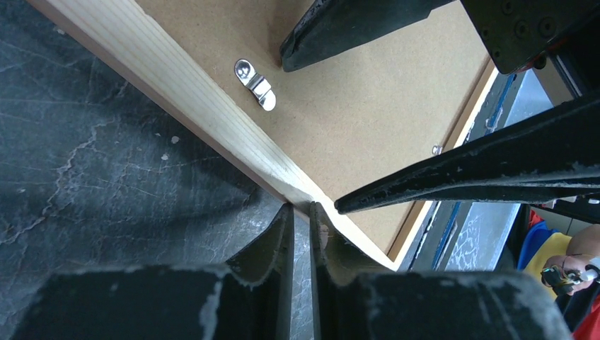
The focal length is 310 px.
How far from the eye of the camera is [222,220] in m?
0.138

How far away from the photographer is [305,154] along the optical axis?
0.151m

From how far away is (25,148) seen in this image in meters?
0.084

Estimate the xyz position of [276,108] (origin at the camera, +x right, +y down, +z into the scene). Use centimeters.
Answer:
(-1.2, -2.7, 13.4)

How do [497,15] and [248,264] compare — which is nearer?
[248,264]

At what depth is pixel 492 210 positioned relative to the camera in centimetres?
53.6

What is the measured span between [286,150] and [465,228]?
38.8 centimetres

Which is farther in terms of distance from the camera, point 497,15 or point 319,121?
point 319,121

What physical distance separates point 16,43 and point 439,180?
0.114 meters

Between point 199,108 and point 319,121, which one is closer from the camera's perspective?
point 199,108

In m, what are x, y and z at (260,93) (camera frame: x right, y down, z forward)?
(-0.018, -0.031, 0.123)

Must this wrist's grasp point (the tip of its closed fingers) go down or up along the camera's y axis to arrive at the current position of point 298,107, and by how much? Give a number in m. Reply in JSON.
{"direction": "up", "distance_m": 0.048}

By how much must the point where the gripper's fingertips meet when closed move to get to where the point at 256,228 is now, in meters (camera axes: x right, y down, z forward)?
(-0.022, 0.010, 0.005)

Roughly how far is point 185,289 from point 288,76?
0.114 meters

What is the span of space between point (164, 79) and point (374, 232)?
0.177 meters

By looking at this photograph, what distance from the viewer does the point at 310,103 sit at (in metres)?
0.146

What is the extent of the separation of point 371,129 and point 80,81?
0.143 m

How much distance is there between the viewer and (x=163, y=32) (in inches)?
3.52

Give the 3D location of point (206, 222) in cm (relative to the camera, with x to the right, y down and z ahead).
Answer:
(-4.3, 2.2, 13.2)

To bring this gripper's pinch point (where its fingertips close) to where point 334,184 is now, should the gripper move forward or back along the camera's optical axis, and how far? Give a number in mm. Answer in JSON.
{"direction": "forward", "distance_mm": 22}

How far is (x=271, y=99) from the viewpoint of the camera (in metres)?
0.128

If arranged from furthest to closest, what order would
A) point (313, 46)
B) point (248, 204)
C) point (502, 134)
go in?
point (248, 204)
point (313, 46)
point (502, 134)

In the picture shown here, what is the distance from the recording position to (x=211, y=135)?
103 millimetres

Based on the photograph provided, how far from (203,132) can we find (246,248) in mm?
41

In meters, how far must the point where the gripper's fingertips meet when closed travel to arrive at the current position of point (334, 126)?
0.047

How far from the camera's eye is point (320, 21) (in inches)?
4.08

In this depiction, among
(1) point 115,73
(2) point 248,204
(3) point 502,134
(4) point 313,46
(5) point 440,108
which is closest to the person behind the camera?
(3) point 502,134
